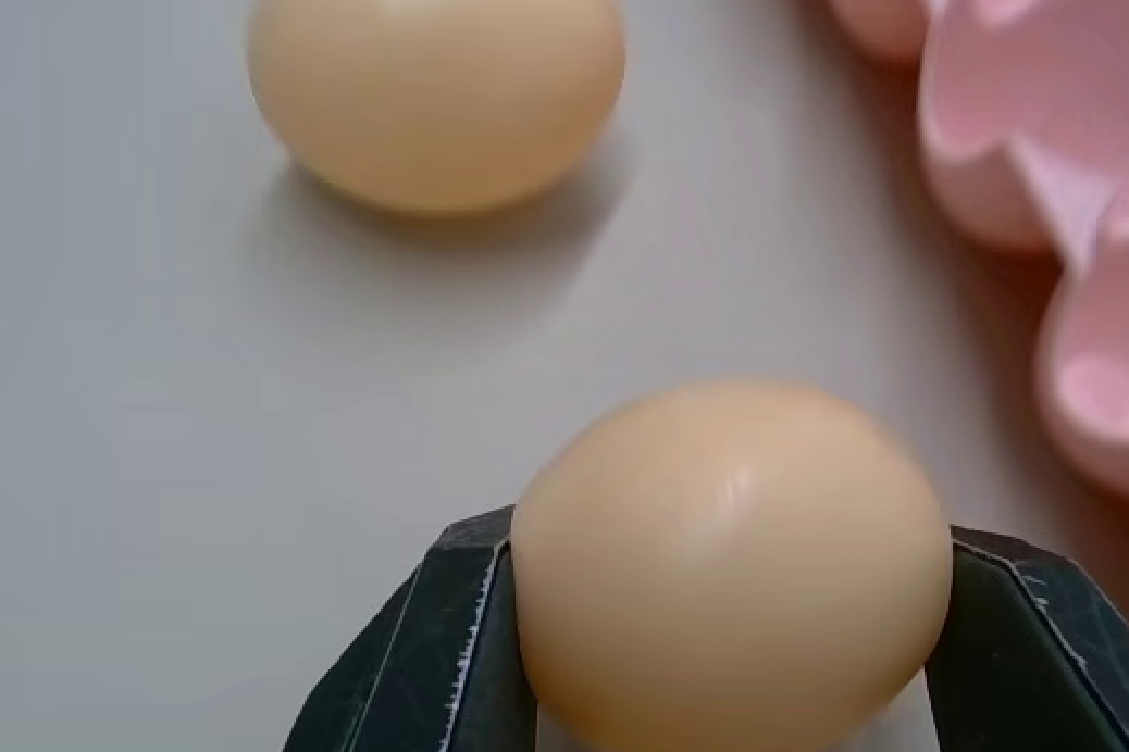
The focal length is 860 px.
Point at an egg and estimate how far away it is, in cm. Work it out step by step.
Position in the image: (734, 548)
Edge pixels: (516, 579), (949, 579)
Size in pixels = 949 - 516 = 433 px
True size ≈ 4.1 cm
Depth = focal length * true size / size in pixels = 860 * 4.1 / 433 = 8.1 cm
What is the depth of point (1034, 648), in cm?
7.1
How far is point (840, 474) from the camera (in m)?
0.079
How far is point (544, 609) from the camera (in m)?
0.078
